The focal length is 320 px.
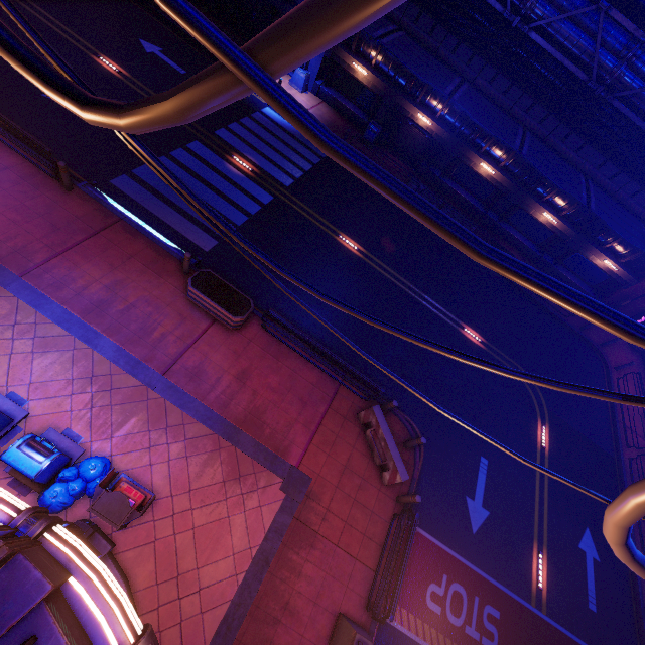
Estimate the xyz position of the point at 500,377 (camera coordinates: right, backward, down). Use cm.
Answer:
(888, -1609, 274)

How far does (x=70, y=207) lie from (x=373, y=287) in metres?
12.2

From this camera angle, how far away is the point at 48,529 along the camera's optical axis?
159 inches

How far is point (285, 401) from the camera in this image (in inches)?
429

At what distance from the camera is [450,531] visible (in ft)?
36.9

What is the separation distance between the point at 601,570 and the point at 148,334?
19.5m

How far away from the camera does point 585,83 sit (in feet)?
52.7

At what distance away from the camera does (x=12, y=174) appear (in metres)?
10.9

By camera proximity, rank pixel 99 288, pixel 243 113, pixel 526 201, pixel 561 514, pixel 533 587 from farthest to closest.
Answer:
pixel 526 201
pixel 243 113
pixel 561 514
pixel 533 587
pixel 99 288

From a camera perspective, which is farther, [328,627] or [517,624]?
[517,624]

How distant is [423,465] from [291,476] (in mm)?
5267

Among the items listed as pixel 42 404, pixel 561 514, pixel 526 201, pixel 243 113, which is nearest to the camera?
pixel 42 404

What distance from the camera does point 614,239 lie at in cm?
2011

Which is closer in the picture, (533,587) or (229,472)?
(229,472)

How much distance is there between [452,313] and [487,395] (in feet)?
14.4

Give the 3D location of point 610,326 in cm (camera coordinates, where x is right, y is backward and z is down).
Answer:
(130, -146, 2)

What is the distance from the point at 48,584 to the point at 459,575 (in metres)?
11.8

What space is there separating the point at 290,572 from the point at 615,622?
13.1 metres

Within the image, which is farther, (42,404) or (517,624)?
(517,624)

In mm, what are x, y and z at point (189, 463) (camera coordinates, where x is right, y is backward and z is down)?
(-3679, -8953, 3903)

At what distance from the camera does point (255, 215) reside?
1471cm

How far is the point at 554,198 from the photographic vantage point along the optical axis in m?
20.1

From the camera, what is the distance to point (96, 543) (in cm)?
690
